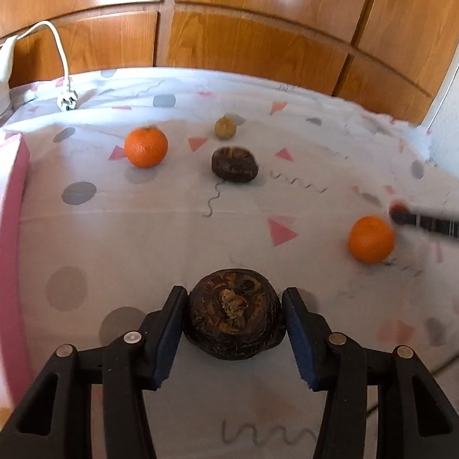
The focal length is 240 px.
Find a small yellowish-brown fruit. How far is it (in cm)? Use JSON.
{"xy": [225, 127], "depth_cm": 24.7}
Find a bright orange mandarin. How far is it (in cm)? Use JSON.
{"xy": [145, 147], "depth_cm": 18.0}
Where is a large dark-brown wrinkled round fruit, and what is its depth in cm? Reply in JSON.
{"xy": [234, 314], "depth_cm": 9.5}
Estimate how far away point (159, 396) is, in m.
0.09
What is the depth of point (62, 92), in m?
0.23
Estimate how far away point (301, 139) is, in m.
0.31
